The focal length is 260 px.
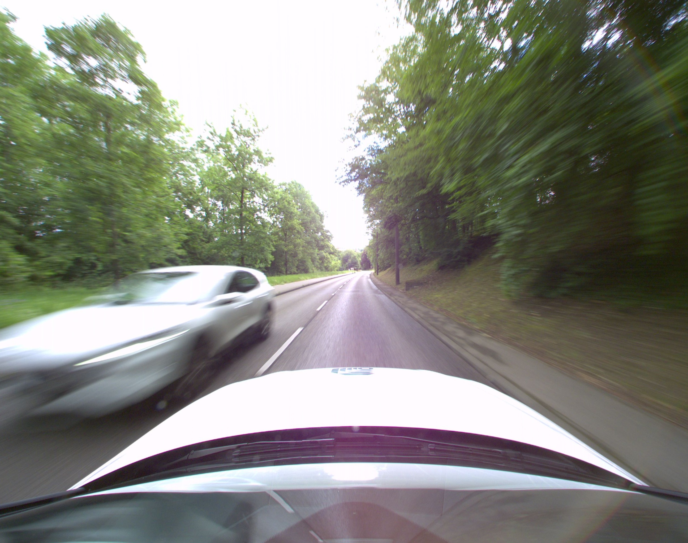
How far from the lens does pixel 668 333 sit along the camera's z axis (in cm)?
350

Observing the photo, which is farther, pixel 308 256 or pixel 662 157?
pixel 308 256

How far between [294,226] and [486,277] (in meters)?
37.8

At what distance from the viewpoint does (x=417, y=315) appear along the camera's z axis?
7.92 meters

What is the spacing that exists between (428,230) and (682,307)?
1408 centimetres

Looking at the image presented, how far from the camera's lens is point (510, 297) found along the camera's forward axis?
6.90 metres

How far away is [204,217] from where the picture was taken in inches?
1382

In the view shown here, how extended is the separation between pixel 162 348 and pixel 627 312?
23.2ft

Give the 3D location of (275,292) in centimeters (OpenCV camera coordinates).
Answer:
(-182, 55, 644)

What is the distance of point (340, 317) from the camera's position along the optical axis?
334 inches

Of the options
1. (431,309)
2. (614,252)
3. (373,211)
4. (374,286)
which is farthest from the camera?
(374,286)

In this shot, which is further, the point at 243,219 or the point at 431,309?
the point at 243,219

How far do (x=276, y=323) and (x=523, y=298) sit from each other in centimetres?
641

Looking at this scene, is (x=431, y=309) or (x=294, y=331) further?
(x=431, y=309)

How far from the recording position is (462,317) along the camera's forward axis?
7.27m

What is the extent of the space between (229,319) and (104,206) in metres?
11.4

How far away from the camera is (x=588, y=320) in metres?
4.59

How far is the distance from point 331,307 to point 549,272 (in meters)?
7.20

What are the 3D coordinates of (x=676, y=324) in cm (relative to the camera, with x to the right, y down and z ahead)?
(454, 75, 357)

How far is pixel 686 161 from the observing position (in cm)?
318

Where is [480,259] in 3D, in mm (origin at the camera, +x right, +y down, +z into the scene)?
(6268, -486, 12247)

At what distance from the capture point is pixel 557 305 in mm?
5565

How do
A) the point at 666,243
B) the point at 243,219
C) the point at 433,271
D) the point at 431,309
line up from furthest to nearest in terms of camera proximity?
the point at 243,219, the point at 433,271, the point at 431,309, the point at 666,243
